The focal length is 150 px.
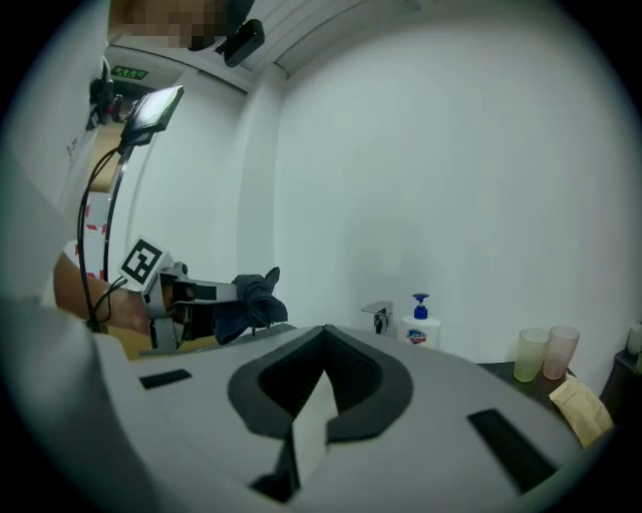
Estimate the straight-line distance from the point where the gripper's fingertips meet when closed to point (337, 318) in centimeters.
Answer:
46.8

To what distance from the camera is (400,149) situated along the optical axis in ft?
1.33

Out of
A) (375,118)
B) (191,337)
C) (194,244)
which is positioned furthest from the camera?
(194,244)

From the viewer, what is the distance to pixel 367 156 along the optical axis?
0.48 metres

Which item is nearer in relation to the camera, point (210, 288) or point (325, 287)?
point (210, 288)

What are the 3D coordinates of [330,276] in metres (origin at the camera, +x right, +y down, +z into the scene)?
(0.030, 0.085, 0.558)

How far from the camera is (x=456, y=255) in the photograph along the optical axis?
319 millimetres

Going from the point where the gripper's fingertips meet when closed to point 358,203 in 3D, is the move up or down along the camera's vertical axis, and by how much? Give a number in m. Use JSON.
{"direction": "up", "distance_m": 0.223}

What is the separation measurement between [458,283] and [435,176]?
0.993ft

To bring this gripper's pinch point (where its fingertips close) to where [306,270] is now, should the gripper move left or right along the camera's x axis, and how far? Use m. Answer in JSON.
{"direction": "left", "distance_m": 0.060}

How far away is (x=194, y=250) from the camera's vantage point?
74.2cm

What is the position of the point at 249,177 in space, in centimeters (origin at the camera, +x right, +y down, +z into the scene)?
(-37.6, -38.8, 68.6)

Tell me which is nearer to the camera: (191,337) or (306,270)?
(191,337)

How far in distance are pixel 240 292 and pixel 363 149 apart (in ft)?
1.94

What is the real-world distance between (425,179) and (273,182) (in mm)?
746

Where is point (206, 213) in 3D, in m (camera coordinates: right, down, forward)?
(-0.734, -0.249, 0.802)

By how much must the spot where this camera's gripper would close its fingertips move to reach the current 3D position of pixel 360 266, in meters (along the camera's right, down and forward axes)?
(0.133, -0.011, 0.381)

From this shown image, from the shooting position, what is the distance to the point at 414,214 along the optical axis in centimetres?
39.0

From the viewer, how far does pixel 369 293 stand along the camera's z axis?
465mm

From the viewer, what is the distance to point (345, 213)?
529 millimetres

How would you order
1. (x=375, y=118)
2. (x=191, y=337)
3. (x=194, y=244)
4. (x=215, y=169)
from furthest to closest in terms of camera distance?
(x=215, y=169), (x=194, y=244), (x=375, y=118), (x=191, y=337)

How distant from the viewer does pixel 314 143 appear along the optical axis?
63.8 cm

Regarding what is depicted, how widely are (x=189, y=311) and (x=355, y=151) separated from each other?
0.66 m

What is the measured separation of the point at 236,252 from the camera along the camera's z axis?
622 mm

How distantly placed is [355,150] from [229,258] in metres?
0.73
